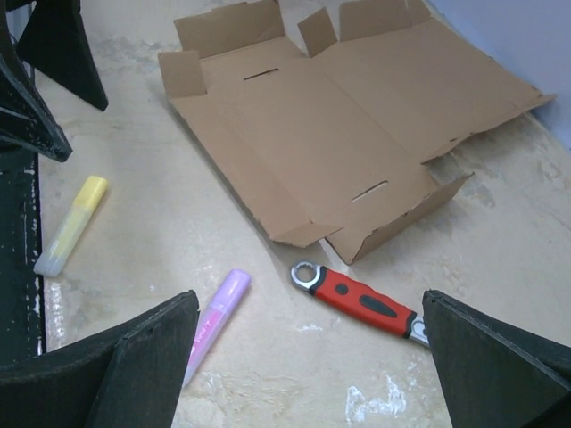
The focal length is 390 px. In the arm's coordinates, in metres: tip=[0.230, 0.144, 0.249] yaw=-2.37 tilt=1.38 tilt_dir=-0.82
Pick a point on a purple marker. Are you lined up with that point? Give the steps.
Purple marker: pixel (223, 303)
Where the gripper would land, going straight down: (278, 390)
Offset right in the image ≈ -0.058 m
Offset up in the image ≈ 0.073 m
Image right, in the arm's axes = (cos(yaw), sin(yaw)) = (cos(-2.37), sin(-2.37)) = (-0.717, -0.697)
Image up, in the arm's axes = (-sin(yaw), cos(yaw)) = (0.697, -0.717)
Move = offset right × image right + offset up × image up = -0.058 × (-0.717, -0.697) + 0.073 × (0.697, -0.717) = (0.092, -0.012) m
Goal = tip + move = (0.230, 0.144) + (0.092, -0.012) = (0.322, 0.132) m
Length of the move = √(0.092² + (-0.012)²) = 0.093 m
Lined up (within 0.02 m)? 0.093 ≥ 0.02, so no
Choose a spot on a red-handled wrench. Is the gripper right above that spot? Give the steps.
Red-handled wrench: pixel (341, 292)
Where the gripper would land, going straight down: (278, 390)
Offset right in the image ≈ 0.059 m
Offset up in the image ≈ 0.096 m
Image right, in the arm's axes = (cos(yaw), sin(yaw)) = (cos(-2.37), sin(-2.37)) = (-0.717, -0.697)
Image up, in the arm's axes = (-sin(yaw), cos(yaw)) = (0.697, -0.717)
Move = offset right × image right + offset up × image up = 0.059 × (-0.717, -0.697) + 0.096 × (0.697, -0.717) = (0.025, -0.110) m
Goal = tip + move = (0.230, 0.144) + (0.025, -0.110) = (0.255, 0.034) m
Length of the move = √(0.025² + (-0.110)²) = 0.113 m
Lined up (within 0.02 m)? 0.113 ≥ 0.02, so no
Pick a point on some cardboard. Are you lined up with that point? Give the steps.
Cardboard: pixel (320, 125)
Where the gripper would land, going straight down: (278, 390)
Offset right in the image ≈ 0.041 m
Offset up in the image ≈ 0.344 m
Image right, in the arm's axes = (cos(yaw), sin(yaw)) = (cos(-2.37), sin(-2.37)) = (-0.717, -0.697)
Image up, in the arm's axes = (-sin(yaw), cos(yaw)) = (0.697, -0.717)
Move = offset right × image right + offset up × image up = 0.041 × (-0.717, -0.697) + 0.344 × (0.697, -0.717) = (0.210, -0.275) m
Goal = tip + move = (0.230, 0.144) + (0.210, -0.275) = (0.440, -0.131) m
Length of the move = √(0.210² + (-0.275)²) = 0.346 m
Lined up (within 0.02 m)? 0.346 ≥ 0.02, so no
